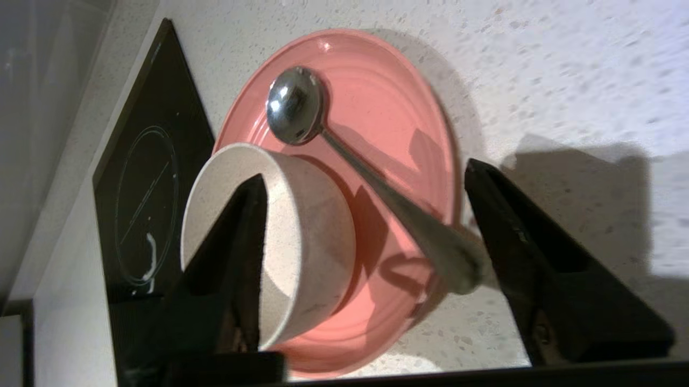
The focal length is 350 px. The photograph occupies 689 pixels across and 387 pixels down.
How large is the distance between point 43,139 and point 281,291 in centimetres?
57.3

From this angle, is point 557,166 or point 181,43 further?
point 181,43

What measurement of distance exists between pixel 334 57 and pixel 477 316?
16.3 centimetres

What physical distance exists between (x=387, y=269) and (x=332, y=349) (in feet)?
0.186

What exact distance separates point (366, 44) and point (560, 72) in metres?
0.094

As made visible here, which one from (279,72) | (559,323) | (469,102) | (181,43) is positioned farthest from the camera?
(181,43)

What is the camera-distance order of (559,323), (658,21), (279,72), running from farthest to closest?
(279,72), (658,21), (559,323)

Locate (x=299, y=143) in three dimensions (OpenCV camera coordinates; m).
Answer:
(-0.029, -0.034, 0.231)

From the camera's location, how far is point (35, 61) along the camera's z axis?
1.559ft

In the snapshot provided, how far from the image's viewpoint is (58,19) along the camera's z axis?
0.454 metres

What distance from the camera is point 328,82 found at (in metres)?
0.220

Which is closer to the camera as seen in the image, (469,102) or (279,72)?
(469,102)

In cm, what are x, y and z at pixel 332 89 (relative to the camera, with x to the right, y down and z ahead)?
(-0.6, -6.6, 21.7)

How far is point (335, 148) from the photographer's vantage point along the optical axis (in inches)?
8.31

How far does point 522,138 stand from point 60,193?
2.543 ft

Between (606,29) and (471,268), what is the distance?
104 millimetres

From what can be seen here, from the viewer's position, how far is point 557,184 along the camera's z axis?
0.138 metres

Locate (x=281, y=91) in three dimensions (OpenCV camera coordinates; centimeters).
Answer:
(-4.0, -6.8, 22.9)

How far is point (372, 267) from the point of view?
18.6 cm

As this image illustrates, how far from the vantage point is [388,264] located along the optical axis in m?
0.179

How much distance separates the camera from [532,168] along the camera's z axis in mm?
144

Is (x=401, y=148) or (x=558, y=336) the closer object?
(x=558, y=336)

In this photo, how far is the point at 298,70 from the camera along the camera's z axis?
22.4 centimetres
